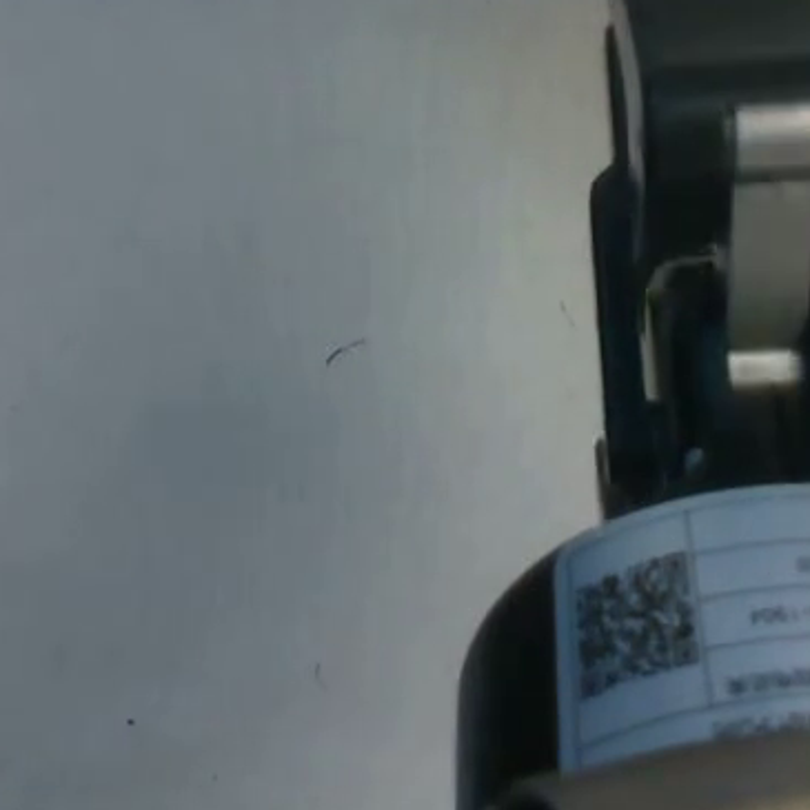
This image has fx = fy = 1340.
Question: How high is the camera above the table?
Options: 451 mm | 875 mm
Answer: 451 mm

